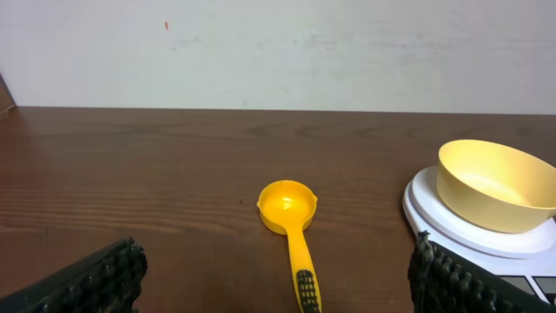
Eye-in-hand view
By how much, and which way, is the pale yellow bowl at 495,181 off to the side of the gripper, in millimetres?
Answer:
right: 253 millimetres
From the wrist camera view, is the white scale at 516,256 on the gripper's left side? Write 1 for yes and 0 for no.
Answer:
0
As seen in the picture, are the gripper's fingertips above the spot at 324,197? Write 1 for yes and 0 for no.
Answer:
0
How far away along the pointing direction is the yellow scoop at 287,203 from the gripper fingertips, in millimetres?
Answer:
roughly 218 millimetres
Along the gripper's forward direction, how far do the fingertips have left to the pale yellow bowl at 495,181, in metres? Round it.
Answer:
roughly 0.21 metres
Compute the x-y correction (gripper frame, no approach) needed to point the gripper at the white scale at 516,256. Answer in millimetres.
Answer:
right: 221 millimetres / down: 125 millimetres
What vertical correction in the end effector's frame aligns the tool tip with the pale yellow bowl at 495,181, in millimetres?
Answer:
down: 98 millimetres
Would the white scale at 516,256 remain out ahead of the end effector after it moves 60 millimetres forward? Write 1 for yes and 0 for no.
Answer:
1
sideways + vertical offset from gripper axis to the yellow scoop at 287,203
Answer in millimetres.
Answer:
right: 9 millimetres / down: 134 millimetres
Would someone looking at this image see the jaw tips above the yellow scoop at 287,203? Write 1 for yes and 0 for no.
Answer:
0
